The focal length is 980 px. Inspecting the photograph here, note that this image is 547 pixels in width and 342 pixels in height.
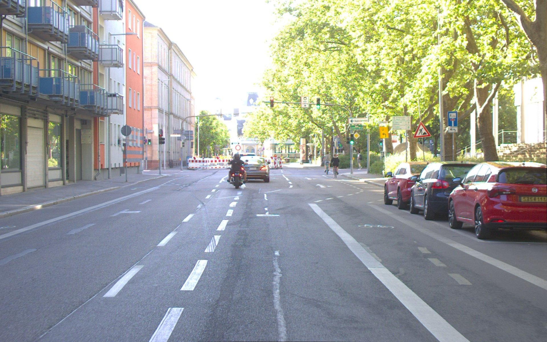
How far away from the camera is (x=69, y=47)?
151ft

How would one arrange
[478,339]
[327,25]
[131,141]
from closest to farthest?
[478,339] → [327,25] → [131,141]

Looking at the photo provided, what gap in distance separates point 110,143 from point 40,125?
49.8 ft

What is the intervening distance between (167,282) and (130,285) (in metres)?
0.64

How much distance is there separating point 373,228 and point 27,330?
530 inches

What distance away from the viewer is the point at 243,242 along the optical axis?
57.2ft

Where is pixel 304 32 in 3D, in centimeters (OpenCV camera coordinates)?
(203, -836, 6080)

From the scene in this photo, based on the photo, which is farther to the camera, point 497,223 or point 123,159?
point 123,159

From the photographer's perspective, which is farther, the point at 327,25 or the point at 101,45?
the point at 327,25

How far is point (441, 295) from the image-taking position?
11.0m

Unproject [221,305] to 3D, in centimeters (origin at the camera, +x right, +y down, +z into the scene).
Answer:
(-52, 142, 1011)

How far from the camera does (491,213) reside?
18441mm

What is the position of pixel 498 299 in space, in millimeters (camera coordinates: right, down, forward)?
(2521, 1452, 10852)

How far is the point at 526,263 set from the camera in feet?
48.4

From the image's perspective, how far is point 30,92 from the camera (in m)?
32.1

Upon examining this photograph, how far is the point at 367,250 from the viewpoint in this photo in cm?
1615

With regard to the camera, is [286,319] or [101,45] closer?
[286,319]

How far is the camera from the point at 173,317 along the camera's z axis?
9.21 metres

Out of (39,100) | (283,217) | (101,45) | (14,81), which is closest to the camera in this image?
(283,217)

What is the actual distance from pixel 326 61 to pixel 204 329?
6479 centimetres

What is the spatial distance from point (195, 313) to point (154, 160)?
6812cm

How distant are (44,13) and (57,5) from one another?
4850 millimetres

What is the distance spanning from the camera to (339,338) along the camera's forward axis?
27.4 ft
